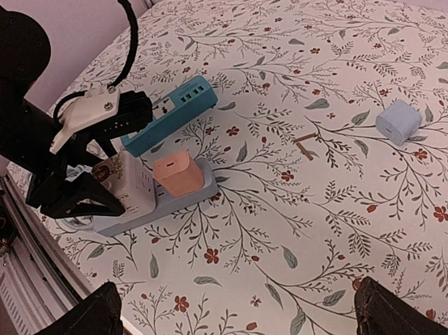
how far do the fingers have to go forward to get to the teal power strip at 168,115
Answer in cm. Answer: 31.7 cm in the pointing direction.
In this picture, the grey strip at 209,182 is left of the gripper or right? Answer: Left, as far as I can tell.
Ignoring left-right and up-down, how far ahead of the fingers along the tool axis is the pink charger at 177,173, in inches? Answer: 7.0 in or so.
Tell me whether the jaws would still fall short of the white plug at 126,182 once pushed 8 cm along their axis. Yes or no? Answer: Yes
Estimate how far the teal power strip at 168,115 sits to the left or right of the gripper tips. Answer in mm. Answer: Should be 94 mm left.
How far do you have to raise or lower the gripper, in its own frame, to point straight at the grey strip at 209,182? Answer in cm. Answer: In the gripper frame, the vertical correction needed to align with the grey strip at 209,182 is 6.5 cm down.
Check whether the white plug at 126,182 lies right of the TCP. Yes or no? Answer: No
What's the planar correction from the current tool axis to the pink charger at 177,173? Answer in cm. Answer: The gripper should go 5.7 cm left and 4.2 cm down.
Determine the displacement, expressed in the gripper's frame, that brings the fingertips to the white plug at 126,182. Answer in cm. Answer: The hand-frame displacement from the fingertips to the white plug at 126,182 is 11.0 cm left, 4.7 cm down and 16.9 cm forward.
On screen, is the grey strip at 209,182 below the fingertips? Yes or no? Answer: No.
